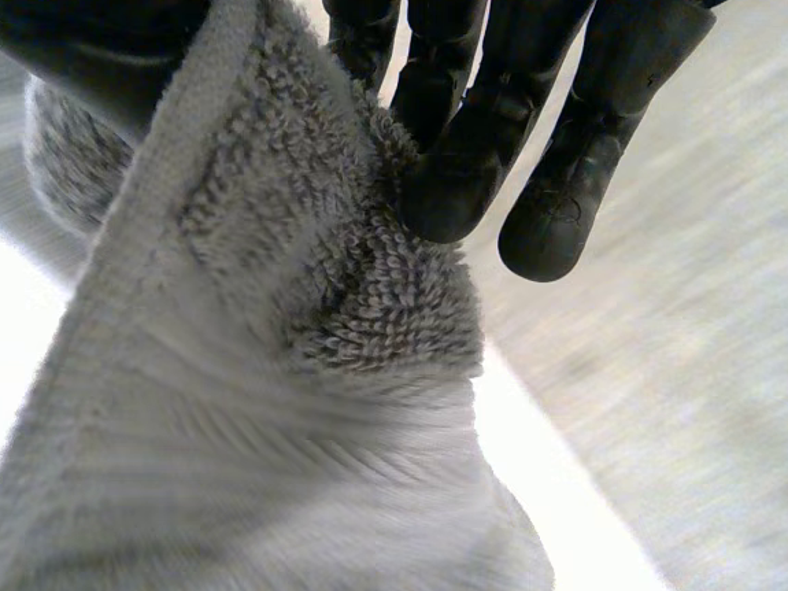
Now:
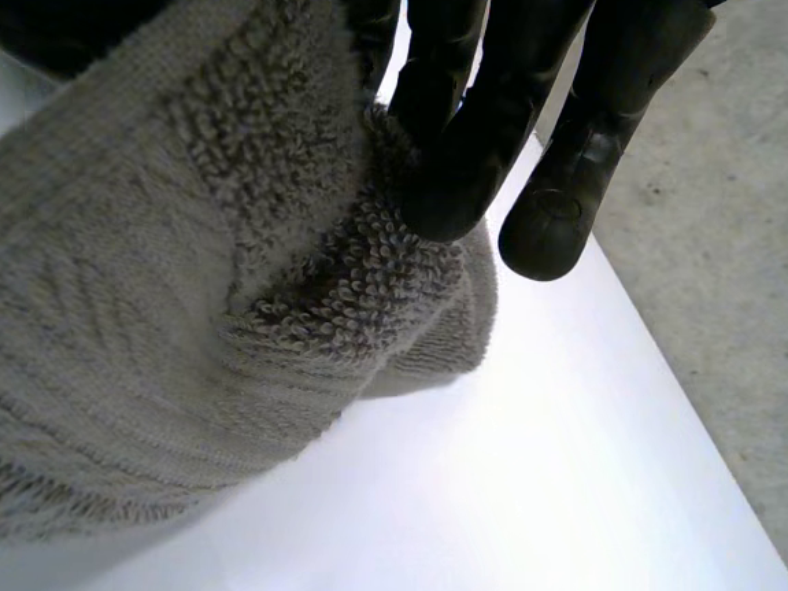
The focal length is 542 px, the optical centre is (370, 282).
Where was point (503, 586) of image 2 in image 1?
out of view
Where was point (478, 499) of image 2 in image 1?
out of view
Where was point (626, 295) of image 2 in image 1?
[572, 481]
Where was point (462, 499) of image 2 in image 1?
out of view
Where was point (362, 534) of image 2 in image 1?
out of view
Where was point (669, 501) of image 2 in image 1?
out of view
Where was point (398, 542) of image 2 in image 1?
out of view
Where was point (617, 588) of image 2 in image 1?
out of view
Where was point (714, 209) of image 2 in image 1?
[643, 382]
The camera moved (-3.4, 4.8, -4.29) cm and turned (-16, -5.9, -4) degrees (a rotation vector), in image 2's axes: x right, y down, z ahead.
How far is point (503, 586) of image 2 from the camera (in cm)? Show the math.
In image 1: out of view, so can't triangulate
Estimated depth ≈ 24.7 cm
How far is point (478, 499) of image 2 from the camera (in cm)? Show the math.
In image 1: out of view, so can't triangulate
Estimated depth ≈ 26.3 cm
